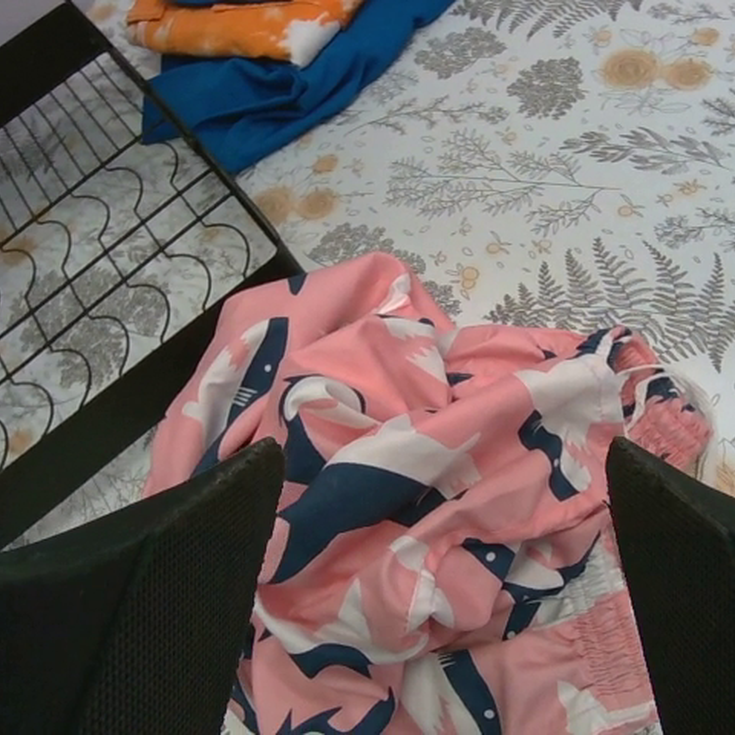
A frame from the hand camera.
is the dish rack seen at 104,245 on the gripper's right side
no
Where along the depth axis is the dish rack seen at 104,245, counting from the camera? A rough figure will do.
Somewhere near 462 mm.
